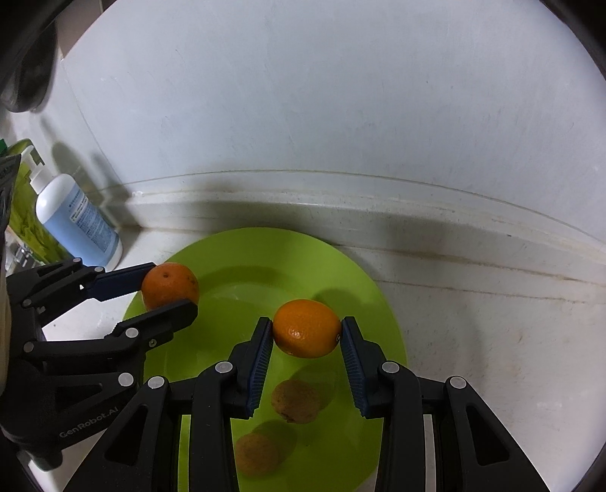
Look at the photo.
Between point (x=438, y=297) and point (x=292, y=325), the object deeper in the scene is point (x=438, y=297).
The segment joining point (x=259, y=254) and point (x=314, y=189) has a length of 0.064 meters.
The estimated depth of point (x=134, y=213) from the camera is 0.220 meters.
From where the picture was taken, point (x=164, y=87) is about 0.106 meters away.
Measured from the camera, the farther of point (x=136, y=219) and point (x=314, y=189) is point (x=136, y=219).
